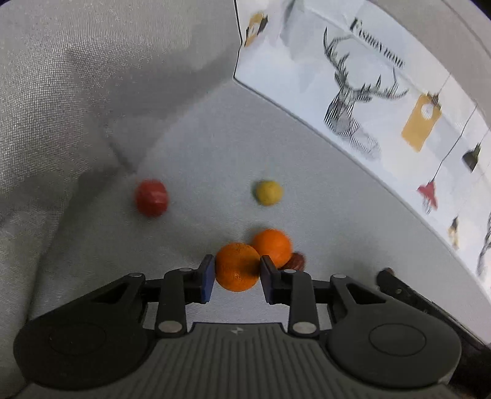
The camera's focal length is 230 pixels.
Considering only the yellow fruit at 269,192 and the orange at 236,265, is the orange at 236,265 in the background or the foreground?
The foreground
To bring the orange at 236,265 toward the red fruit at 152,198, should the gripper drag it leftward in the image?
Yes
